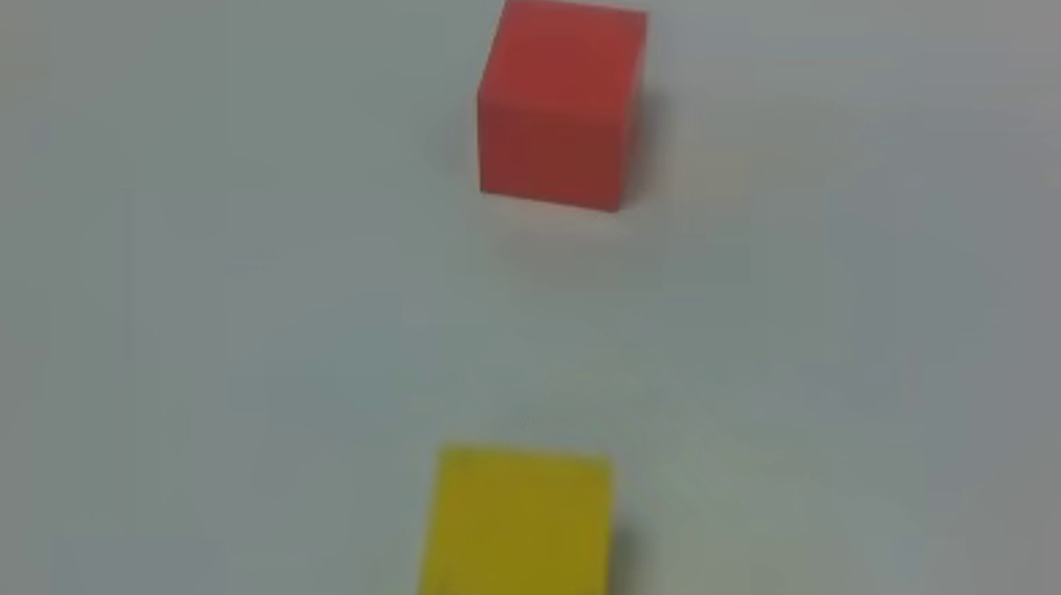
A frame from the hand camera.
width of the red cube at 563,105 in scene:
4 centimetres
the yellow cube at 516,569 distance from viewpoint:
34 centimetres
